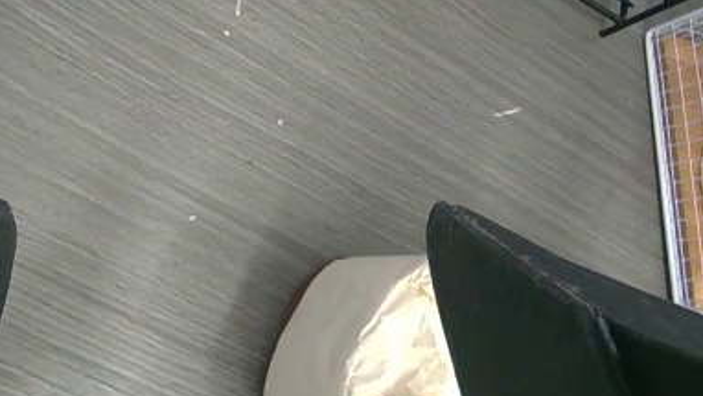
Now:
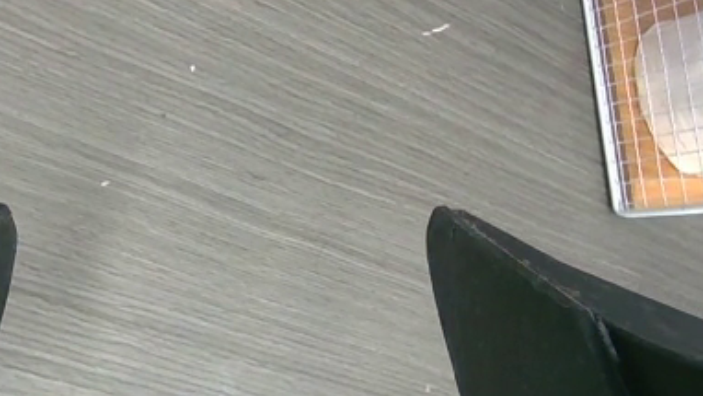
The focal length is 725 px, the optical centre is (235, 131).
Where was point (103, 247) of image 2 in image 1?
[184, 277]
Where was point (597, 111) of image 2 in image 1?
[661, 207]
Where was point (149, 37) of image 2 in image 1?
[244, 90]
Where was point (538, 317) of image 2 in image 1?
on the gripper
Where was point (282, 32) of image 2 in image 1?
[364, 98]
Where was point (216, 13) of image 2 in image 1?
[305, 75]
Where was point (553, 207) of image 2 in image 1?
hidden
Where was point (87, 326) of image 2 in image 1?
[162, 349]
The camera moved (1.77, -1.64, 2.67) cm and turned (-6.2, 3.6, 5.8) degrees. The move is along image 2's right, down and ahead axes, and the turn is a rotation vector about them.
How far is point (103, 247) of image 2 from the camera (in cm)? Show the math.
In image 1: (184, 277)
Lens distortion: small
Corrected for the turn = (184, 277) rotated by (6.2, -3.6, -5.8) degrees = (150, 204)
Disparity in x = 150 - 103 = 47 px
Pixels from centre = 150 - 235 = -85 px
Depth = (focal length · move right - pixels from centre · move ahead) / disparity = (725 · 1.77 - (-85) · 2.67) / 47 = (1283.25 - (-226.95)) / 47 = 1510.2 / 47 = 32.1 cm
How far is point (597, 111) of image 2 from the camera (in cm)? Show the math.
In image 1: (661, 207)
Lens distortion: small
Corrected for the turn = (661, 207) rotated by (6.2, -3.6, -5.8) degrees = (602, 88)
Disparity in y = 88 - 111 = -23 px
Pixels from centre = 88 - 131 = -43 px
Depth = (focal length · move down - pixels from centre · move ahead) / disparity = (725 · (-1.64) - (-43) · 2.67) / (-23) = (-1189 - (-114.81)) / (-23) = -1074.19 / (-23) = 46.7 cm
